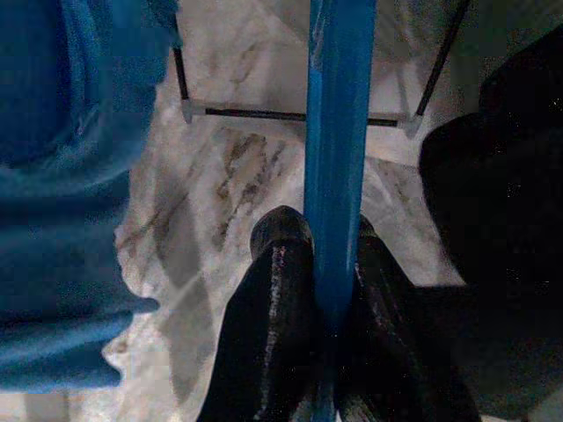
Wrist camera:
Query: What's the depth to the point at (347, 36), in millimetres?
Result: approx. 58 millimetres
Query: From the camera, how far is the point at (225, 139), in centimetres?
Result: approx. 82.0 centimetres
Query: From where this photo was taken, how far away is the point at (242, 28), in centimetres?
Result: approx. 93.0 centimetres
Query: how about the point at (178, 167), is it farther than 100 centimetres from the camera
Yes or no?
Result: no
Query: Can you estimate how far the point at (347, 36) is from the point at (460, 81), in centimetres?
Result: approx. 86.9 centimetres
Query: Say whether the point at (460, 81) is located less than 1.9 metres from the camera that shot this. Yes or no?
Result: yes
